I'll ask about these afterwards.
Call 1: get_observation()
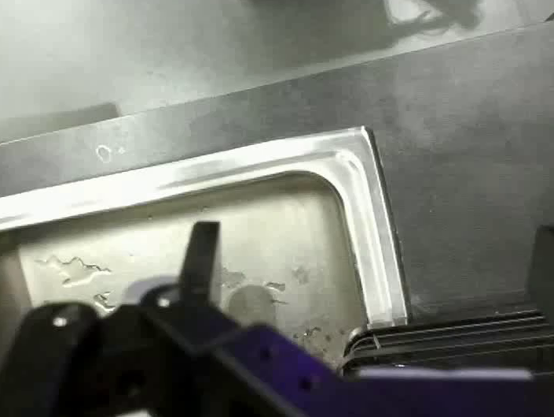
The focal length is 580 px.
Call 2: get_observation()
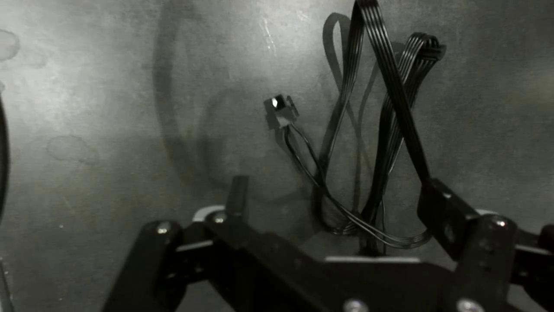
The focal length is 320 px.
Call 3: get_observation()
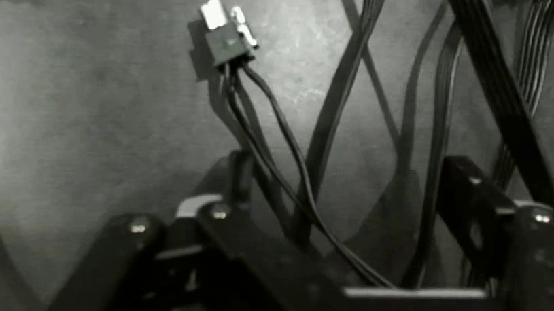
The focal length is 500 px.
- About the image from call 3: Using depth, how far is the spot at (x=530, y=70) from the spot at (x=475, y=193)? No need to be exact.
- 8 cm
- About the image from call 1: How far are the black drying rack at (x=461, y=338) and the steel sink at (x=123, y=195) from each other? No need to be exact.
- 37 cm
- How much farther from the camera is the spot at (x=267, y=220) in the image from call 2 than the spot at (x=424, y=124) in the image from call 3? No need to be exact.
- 5 cm
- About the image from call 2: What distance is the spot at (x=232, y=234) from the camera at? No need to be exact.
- 11 cm
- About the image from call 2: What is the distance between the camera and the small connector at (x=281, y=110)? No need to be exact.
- 22 cm
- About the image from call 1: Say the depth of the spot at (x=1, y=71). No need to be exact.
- 152 cm
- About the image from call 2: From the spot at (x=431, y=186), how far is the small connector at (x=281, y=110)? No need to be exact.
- 11 cm
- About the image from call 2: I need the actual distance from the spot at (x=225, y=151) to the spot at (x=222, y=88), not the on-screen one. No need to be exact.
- 4 cm
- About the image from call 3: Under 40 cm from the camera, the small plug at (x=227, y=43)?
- yep
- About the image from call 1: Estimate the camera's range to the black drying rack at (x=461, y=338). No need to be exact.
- 57 cm
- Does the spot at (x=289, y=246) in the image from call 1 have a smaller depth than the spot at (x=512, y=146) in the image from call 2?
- nope
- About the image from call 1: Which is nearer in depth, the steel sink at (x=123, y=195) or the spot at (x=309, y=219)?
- the steel sink at (x=123, y=195)
